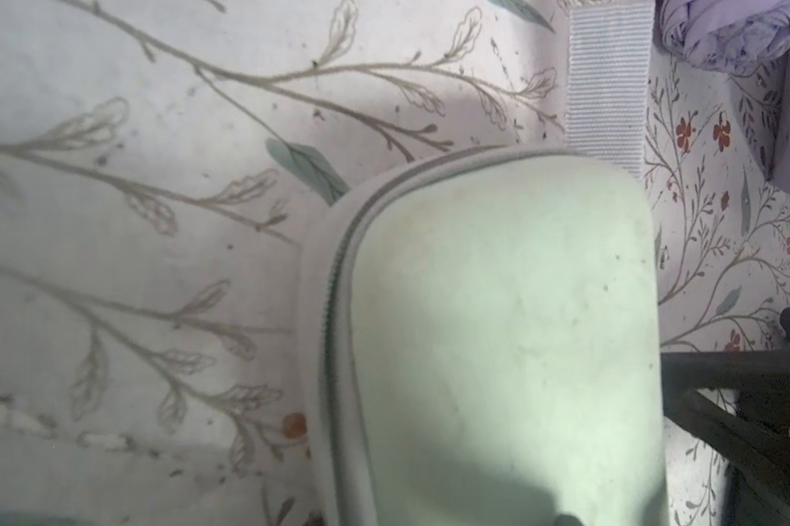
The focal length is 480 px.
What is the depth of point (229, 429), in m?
0.092
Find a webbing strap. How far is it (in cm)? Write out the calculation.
Position in the image: (607, 78)
Endpoints: (567, 83), (648, 88)
Size in pixels = sqrt((648 - 567)**2 + (88 - 83)**2) = 81 px
True size ~ 2.4 cm
Distance from the camera = focal length * true size / size in pixels = 480 * 2.4 / 81 = 14.2 cm
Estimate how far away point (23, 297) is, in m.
0.074
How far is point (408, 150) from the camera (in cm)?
11.4
